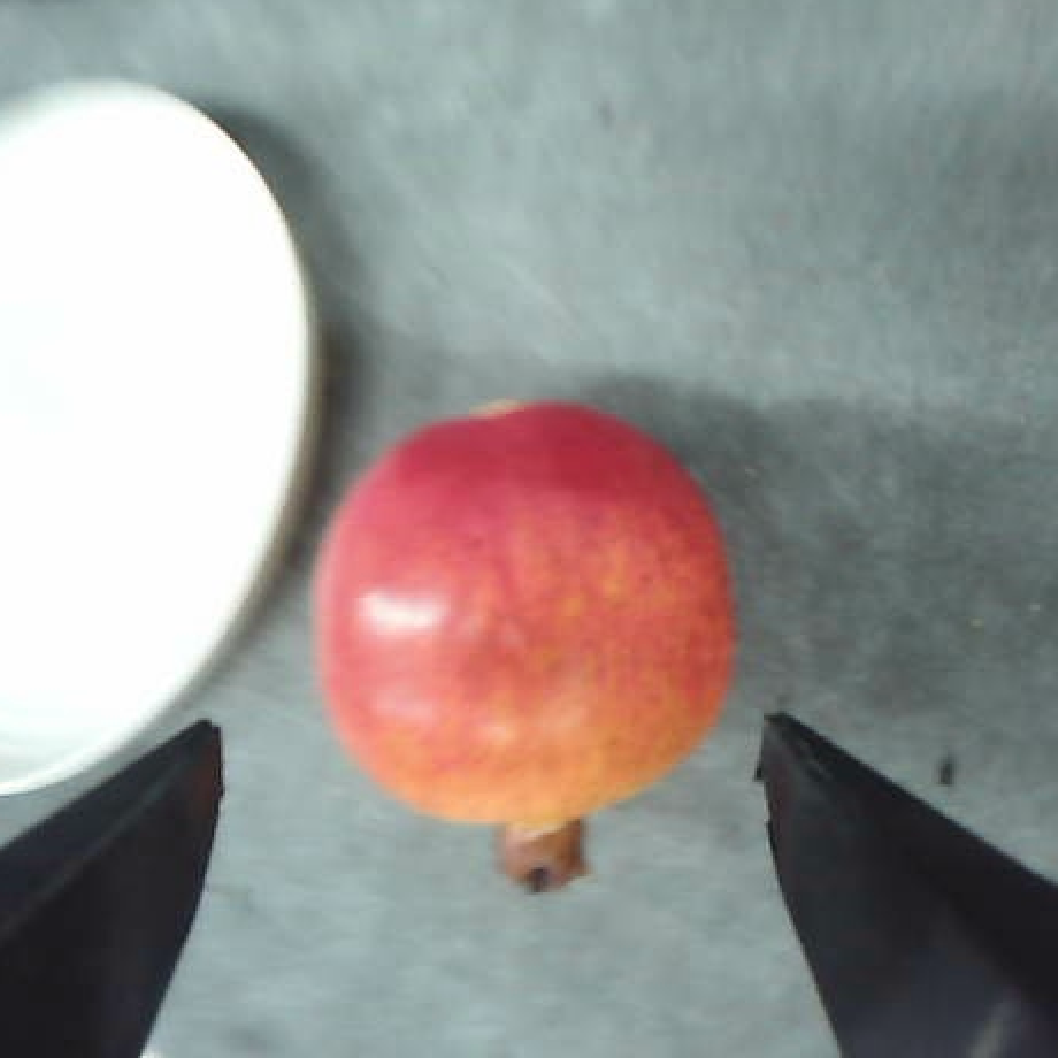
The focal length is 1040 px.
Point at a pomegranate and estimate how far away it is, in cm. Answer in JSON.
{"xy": [527, 612], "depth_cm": 16.0}
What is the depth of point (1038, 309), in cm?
20.0
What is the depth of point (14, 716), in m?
0.297
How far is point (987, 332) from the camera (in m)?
0.204
